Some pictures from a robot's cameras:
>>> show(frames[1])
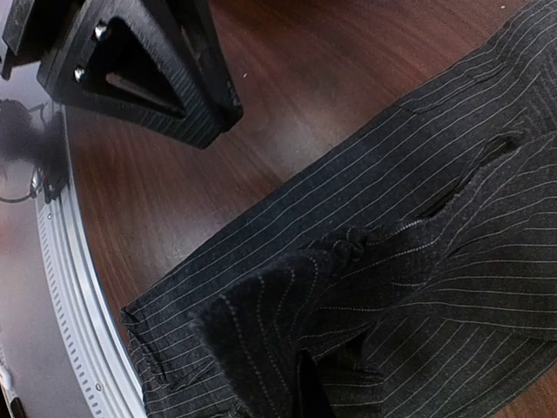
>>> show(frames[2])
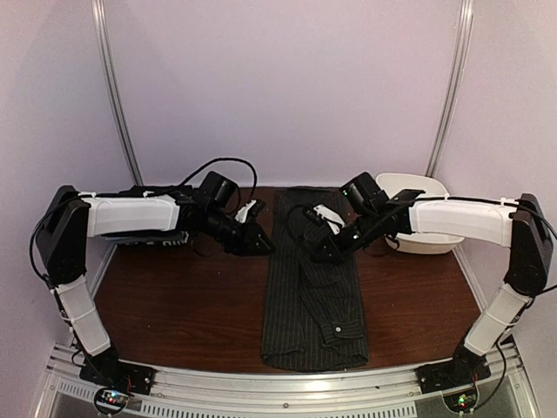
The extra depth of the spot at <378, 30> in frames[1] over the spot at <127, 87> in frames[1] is 117 mm.
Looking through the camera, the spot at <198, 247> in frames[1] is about 252 mm away.
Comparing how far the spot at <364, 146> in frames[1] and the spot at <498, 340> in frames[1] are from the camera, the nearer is the spot at <498, 340> in frames[1].
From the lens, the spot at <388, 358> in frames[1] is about 175 mm away.
